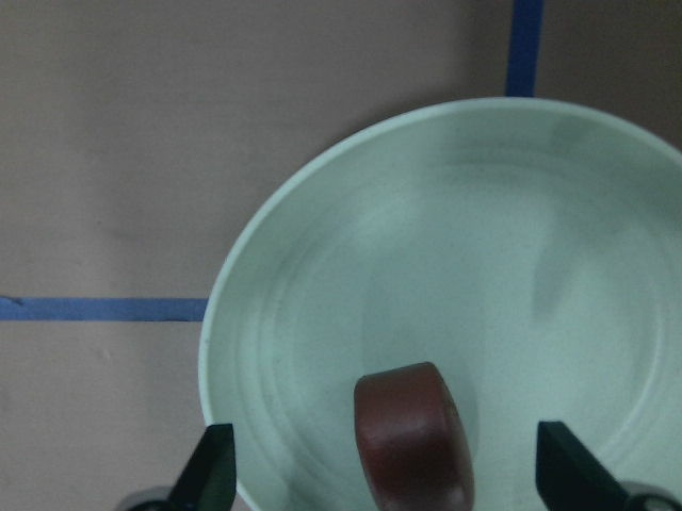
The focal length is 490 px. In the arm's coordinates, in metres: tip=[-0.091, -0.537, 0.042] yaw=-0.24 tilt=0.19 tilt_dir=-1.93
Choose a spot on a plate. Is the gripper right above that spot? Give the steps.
Plate: pixel (493, 240)
Where the gripper would land: (379, 407)
Offset right in the picture ≈ 0.042 m
Offset up in the picture ≈ 0.055 m
Picture right, in the arm's axes = (cos(yaw), sin(yaw)) = (cos(-0.24), sin(-0.24)) = (0.971, -0.238)
Picture up, in the arm's axes = (-sin(yaw), cos(yaw)) = (0.238, 0.971)
Move = offset right · picture right + offset up · picture up = 0.042 · (0.971, -0.238) + 0.055 · (0.238, 0.971) = (0.054, 0.043) m
Target = tip + move = (-0.091, -0.537) + (0.054, 0.043) = (-0.037, -0.494) m
Length of the move = √(0.054² + 0.043²) = 0.069 m
Lined up (within 0.02 m)? 0.069 ≥ 0.02, so no
